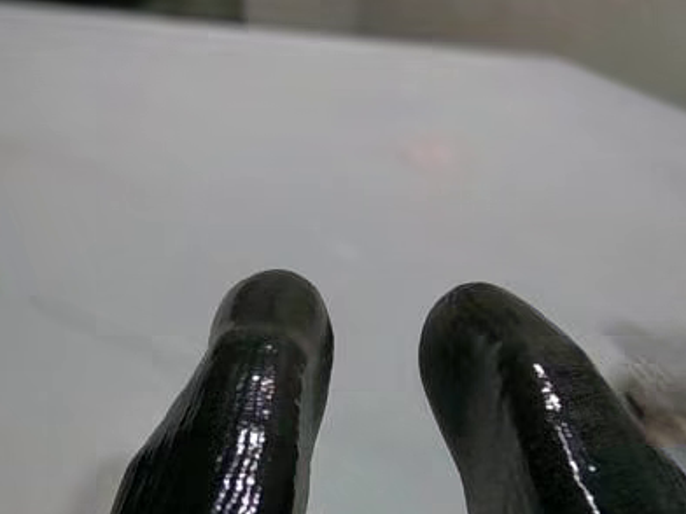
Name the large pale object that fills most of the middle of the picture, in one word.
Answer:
Table
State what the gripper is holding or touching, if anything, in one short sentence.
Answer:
The gripper isn't holding anything.
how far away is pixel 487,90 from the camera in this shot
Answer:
about 799 mm
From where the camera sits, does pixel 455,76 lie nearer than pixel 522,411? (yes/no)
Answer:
no
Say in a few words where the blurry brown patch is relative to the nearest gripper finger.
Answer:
next to the right finger
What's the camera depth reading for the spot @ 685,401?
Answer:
about 274 mm
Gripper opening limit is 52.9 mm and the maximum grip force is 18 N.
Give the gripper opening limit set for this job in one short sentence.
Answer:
The gripper opening limit is 52.9 mm.
